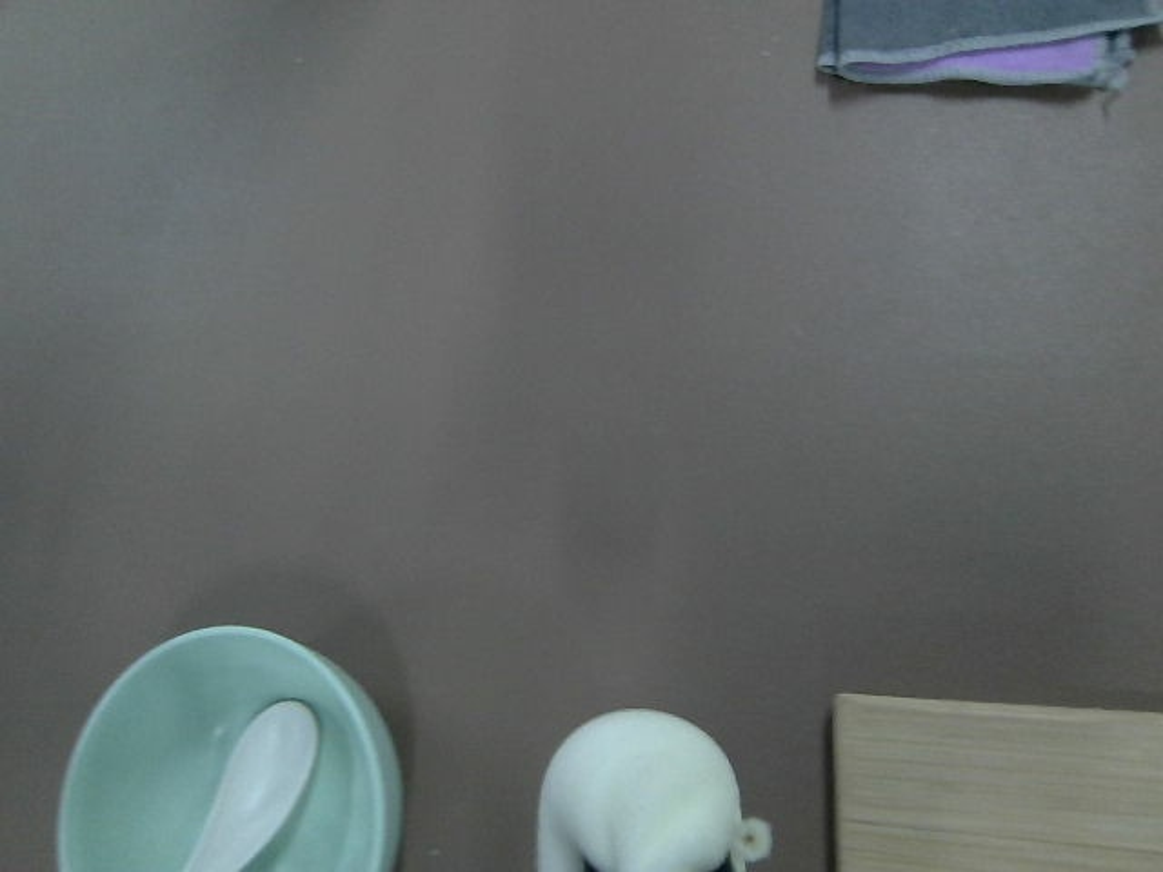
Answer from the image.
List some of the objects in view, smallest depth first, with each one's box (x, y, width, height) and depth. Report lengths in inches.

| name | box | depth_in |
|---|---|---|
| wooden board | [834, 696, 329, 176] | 11.2 |
| light green bowl | [56, 627, 347, 245] | 13.5 |
| white spoon | [184, 701, 134, 171] | 13.8 |
| gray folded cloth | [818, 0, 345, 87] | 13.8 |

